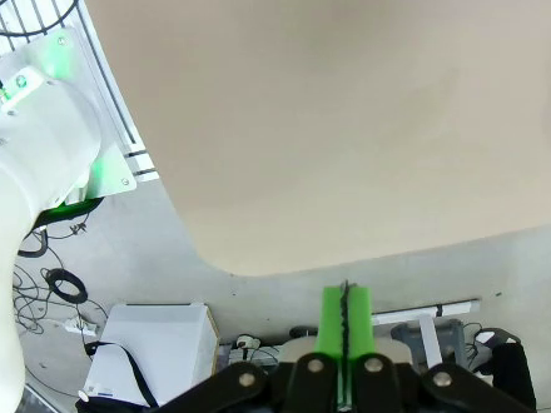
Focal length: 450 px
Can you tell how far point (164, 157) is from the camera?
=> 40.6 cm.
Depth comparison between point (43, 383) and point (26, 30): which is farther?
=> Point (43, 383).
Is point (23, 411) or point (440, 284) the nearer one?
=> Point (440, 284).
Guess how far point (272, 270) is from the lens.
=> 48.5 cm.
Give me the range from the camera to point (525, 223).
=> 42.1 cm.
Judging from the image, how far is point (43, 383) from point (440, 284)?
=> 258.5 cm.
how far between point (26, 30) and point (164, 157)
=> 28.7 cm.
